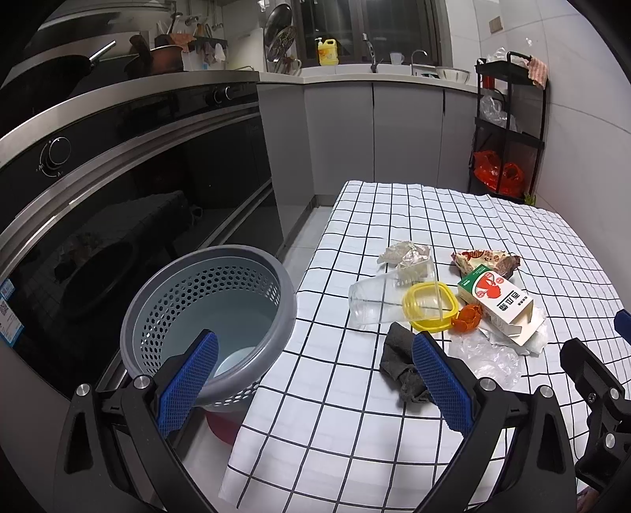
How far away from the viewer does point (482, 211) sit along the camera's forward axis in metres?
0.456

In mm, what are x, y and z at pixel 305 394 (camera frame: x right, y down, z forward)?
(-10, 126, 212)

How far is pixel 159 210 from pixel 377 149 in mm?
1077

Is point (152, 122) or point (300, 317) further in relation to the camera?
point (152, 122)

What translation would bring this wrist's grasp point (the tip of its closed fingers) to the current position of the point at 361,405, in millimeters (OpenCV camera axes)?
(43, 98, 68)

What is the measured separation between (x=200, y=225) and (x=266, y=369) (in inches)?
16.72

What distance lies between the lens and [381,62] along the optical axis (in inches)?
46.58

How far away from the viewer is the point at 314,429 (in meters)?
0.182

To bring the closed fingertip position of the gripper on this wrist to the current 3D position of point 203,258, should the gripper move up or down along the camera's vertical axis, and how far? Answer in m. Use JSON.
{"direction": "up", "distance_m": 0.045}

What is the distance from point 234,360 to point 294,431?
35.5 centimetres

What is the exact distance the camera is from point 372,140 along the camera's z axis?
1102 millimetres

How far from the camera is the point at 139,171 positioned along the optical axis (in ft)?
1.082

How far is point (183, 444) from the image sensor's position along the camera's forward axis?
39.7 centimetres

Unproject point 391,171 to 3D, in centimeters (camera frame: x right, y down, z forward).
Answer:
(40.4, -49.6, 118.0)

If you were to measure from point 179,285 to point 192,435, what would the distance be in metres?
0.388

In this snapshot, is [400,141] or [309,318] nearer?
[309,318]

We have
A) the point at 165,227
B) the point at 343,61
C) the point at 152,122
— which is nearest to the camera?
the point at 152,122

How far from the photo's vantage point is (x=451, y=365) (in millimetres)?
77

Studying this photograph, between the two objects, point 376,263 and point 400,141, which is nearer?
point 376,263

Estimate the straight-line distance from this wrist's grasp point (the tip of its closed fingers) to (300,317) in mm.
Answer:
161

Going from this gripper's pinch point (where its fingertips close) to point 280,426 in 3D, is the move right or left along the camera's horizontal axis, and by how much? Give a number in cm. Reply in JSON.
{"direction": "left", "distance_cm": 3.3}

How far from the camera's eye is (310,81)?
0.957 m

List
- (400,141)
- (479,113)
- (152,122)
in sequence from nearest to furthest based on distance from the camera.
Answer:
(152,122) → (479,113) → (400,141)

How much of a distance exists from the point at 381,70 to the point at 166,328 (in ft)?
5.811

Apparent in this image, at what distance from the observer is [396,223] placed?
438 mm

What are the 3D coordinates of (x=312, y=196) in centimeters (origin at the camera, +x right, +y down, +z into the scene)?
(-1.9, -39.6, 136.9)

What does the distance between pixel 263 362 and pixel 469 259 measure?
311 mm
